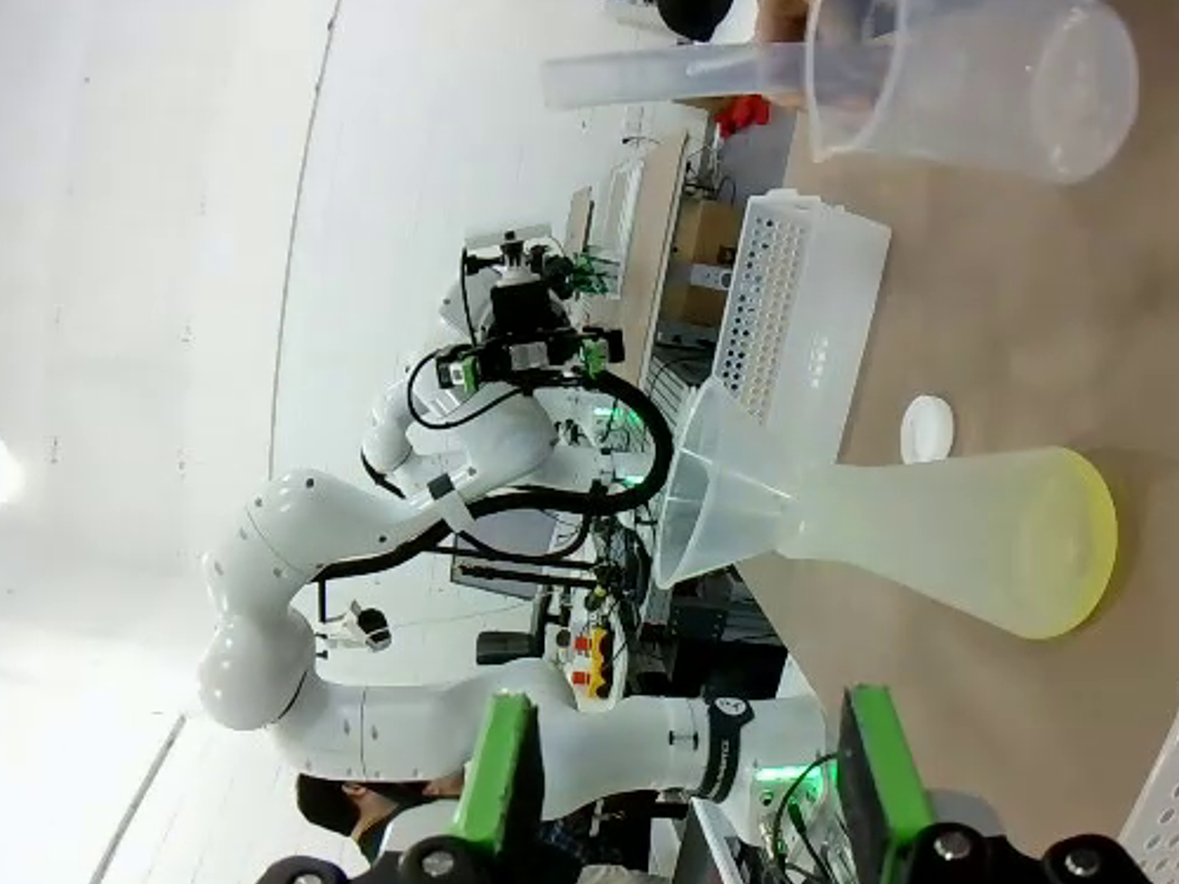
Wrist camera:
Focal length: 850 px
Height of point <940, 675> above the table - 0.000 m
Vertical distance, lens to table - 0.318 m
